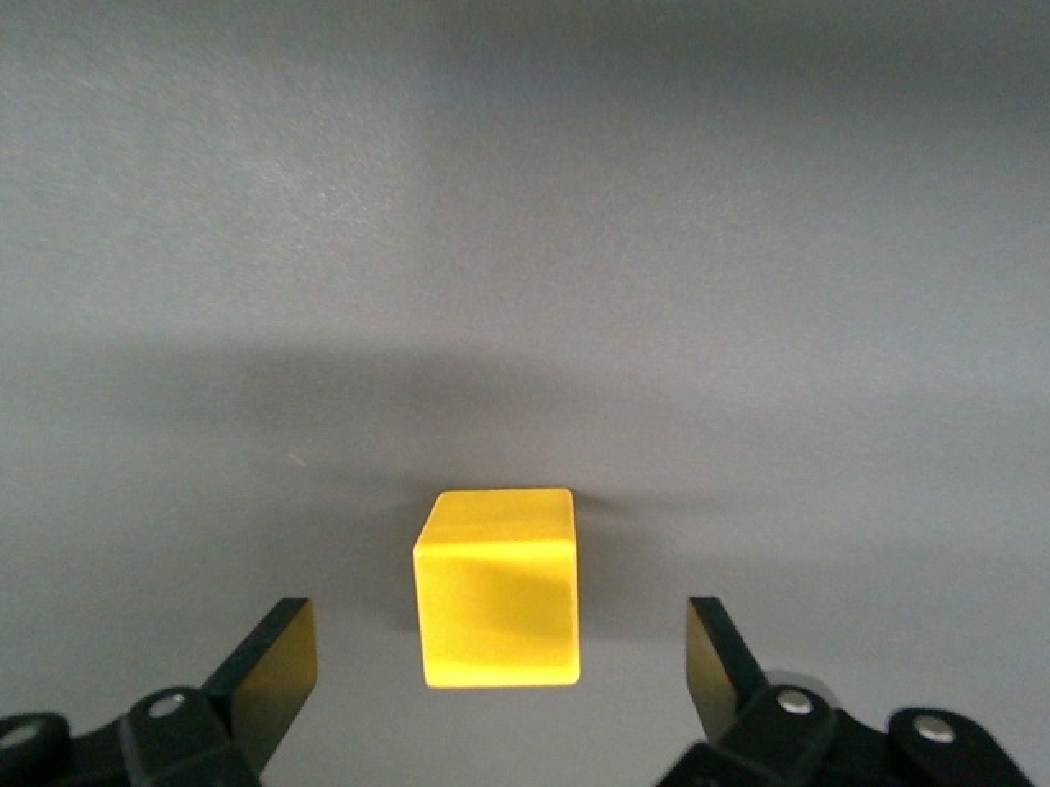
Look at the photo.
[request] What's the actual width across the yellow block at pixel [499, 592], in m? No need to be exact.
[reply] Somewhere near 0.05 m.
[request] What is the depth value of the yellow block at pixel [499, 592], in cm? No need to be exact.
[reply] It's roughly 19 cm from the lens.
